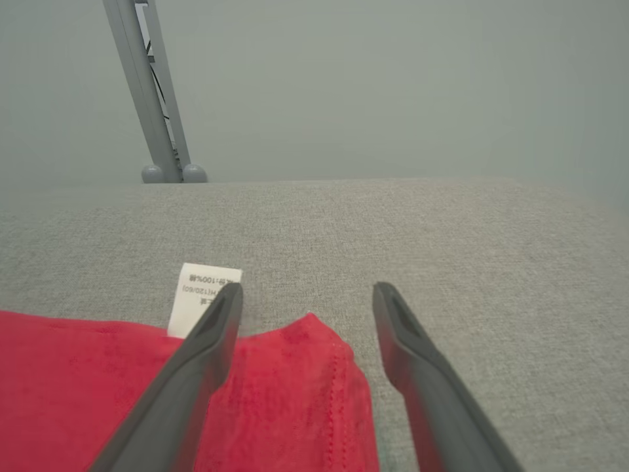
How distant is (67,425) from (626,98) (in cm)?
78.1

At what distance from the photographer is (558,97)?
0.531m

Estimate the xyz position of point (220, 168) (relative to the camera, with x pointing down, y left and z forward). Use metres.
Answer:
(-0.116, 0.165, 0.569)

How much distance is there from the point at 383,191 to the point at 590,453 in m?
0.209

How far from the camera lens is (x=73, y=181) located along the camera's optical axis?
0.555 meters

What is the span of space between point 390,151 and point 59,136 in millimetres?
544

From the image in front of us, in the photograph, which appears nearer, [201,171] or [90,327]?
[90,327]

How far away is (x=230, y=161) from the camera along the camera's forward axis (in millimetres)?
564

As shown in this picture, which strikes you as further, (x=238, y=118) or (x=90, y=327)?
(x=238, y=118)

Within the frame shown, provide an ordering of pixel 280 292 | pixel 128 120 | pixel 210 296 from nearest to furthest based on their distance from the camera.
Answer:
1. pixel 210 296
2. pixel 280 292
3. pixel 128 120

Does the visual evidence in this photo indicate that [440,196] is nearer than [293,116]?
Yes

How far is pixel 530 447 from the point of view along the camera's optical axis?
0.109 meters

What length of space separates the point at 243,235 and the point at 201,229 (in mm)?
29

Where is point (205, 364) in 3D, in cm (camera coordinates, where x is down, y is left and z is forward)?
(3.0, 2.6, 7.2)

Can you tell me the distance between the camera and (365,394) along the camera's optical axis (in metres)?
0.115

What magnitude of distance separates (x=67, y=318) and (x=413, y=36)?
1.722 feet

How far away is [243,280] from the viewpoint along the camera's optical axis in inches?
6.63

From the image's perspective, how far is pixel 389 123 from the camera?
544 mm

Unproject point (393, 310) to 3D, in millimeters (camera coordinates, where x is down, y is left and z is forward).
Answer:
(21, -22, 89)

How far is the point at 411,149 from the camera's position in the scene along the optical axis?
570mm

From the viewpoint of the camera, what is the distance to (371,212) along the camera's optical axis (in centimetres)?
24.1

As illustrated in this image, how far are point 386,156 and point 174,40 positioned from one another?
1.195 ft

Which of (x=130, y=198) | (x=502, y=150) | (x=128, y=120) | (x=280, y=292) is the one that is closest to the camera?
(x=280, y=292)
